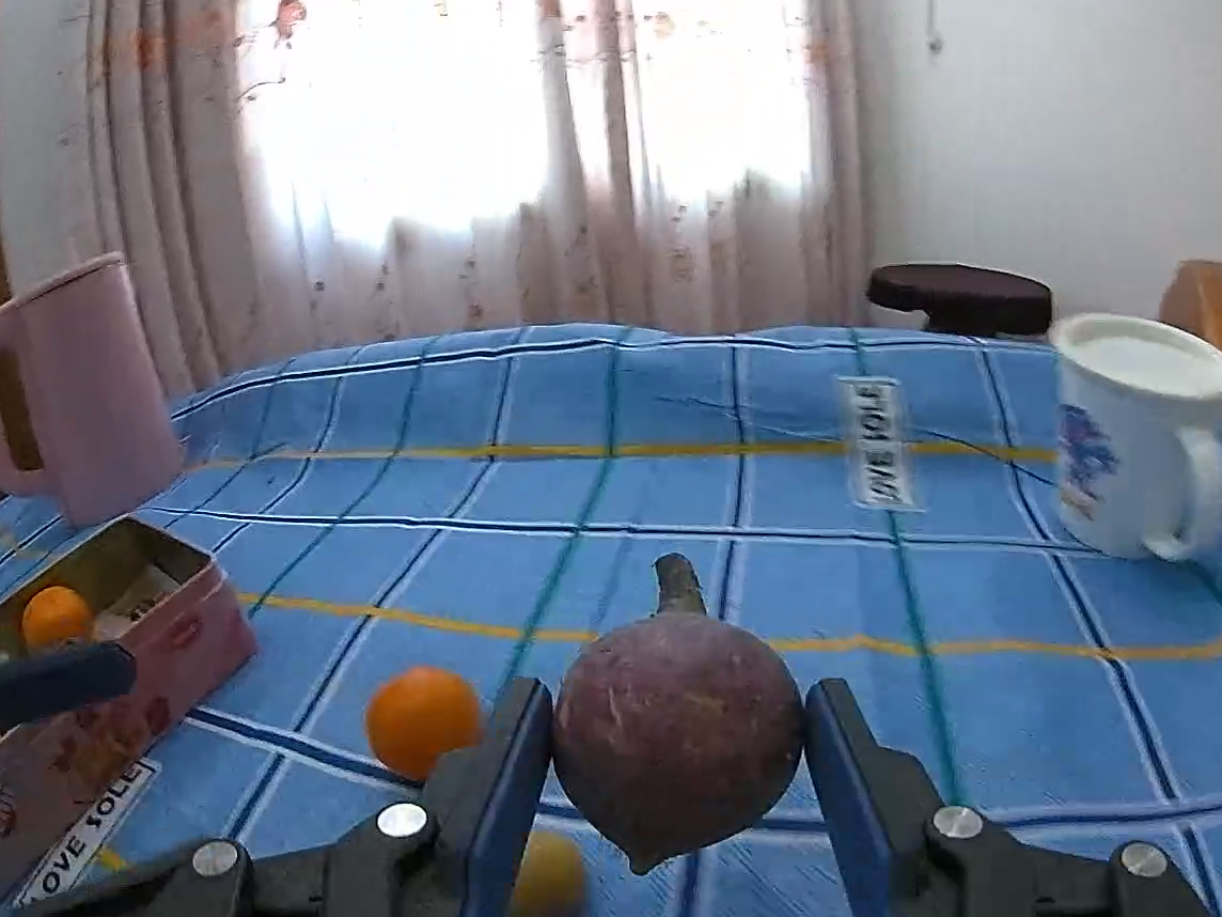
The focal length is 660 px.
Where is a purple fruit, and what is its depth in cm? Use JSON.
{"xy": [678, 735], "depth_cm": 10.3}
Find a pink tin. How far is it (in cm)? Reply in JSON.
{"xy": [134, 677], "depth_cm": 15.1}
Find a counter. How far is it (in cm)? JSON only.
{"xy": [1095, 730], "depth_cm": 18.1}
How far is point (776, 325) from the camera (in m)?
2.069
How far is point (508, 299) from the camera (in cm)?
135.2
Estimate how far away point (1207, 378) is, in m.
0.214
